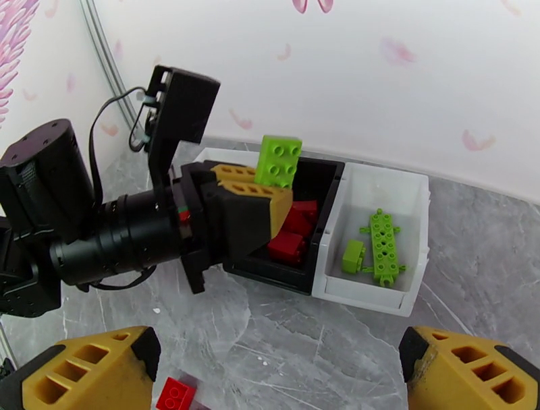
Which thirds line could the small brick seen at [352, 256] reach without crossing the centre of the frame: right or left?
Right.
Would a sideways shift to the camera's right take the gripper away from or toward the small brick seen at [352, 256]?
Toward.
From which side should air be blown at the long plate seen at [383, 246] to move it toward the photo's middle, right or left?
Right.
